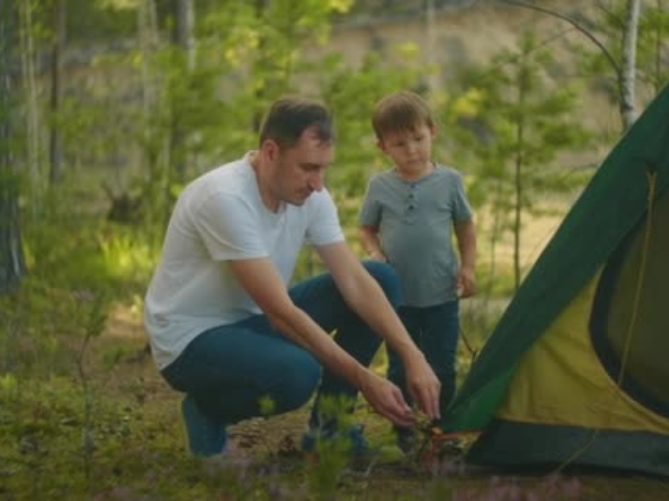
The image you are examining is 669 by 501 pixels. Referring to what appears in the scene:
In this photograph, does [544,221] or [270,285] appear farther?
[544,221]

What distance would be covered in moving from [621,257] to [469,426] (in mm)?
720

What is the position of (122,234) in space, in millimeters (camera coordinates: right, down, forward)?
(-1814, -141, 10453)

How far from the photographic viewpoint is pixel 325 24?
8.84 meters

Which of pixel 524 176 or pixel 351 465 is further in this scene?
pixel 524 176

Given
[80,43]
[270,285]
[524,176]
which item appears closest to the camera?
[270,285]

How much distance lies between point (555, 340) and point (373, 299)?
0.59m

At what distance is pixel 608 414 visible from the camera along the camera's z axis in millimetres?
3825

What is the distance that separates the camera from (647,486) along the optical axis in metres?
3.70

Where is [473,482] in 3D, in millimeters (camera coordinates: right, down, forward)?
(418, 697, 3643)

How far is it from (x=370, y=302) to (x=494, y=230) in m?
4.08

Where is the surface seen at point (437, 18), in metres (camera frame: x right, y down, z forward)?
(2.23, -5.02, 26.25)

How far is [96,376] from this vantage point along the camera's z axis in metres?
6.07

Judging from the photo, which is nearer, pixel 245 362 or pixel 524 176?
pixel 245 362

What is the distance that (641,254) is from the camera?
383 centimetres

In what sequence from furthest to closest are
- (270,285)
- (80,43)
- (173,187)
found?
(80,43) → (173,187) → (270,285)

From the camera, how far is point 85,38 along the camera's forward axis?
1997 centimetres

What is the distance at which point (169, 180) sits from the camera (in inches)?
348

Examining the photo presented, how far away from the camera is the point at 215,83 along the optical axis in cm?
837

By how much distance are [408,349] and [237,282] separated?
1.97ft

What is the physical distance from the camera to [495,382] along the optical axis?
3.74m

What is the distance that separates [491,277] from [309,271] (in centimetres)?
174

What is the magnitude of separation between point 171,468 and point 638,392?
1.48 metres
